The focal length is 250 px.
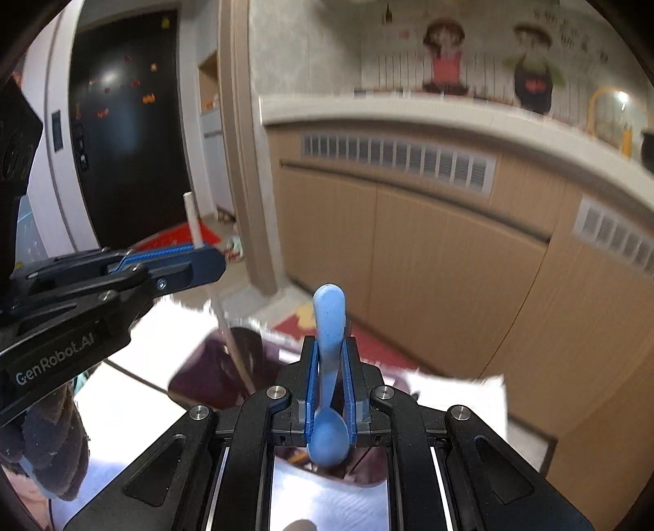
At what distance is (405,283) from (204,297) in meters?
1.03

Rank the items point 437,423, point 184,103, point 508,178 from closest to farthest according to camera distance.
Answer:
point 437,423 < point 508,178 < point 184,103

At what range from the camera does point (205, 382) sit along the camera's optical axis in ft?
0.62

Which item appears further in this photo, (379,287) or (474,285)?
(379,287)

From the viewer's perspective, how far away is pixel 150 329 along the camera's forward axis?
0.35 metres

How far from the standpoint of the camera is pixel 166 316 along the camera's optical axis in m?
0.38

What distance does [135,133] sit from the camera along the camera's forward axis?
1.37 m

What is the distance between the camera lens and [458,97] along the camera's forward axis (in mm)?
736

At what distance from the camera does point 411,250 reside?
2.058ft

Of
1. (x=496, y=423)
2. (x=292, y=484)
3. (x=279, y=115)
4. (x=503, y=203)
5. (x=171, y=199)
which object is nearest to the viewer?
(x=292, y=484)

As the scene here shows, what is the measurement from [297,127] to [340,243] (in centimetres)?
41.7

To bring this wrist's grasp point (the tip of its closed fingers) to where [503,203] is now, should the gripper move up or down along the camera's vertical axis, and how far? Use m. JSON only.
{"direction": "up", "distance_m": 0.184}

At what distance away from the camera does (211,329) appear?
1.172 ft

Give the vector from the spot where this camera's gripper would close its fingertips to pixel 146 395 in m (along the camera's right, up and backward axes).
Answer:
(-0.252, -0.128, -0.124)

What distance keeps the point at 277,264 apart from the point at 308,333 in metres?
0.36

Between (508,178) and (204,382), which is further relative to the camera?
(508,178)

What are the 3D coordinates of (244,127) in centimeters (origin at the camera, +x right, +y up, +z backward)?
(-30.1, 54.2, -76.2)

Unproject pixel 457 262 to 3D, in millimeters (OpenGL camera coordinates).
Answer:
(306, 35, -539)

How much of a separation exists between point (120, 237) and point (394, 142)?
228.8cm

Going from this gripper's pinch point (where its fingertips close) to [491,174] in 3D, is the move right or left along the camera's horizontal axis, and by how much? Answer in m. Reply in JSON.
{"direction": "right", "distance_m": 0.322}

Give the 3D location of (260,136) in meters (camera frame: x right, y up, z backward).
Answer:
(-0.254, 0.533, -0.821)

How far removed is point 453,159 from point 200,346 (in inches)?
21.35

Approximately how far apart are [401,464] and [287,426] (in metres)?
0.04

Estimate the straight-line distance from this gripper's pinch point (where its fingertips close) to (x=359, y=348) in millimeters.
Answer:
839

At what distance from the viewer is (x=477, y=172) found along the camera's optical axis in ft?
1.35

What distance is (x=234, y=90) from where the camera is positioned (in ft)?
2.18
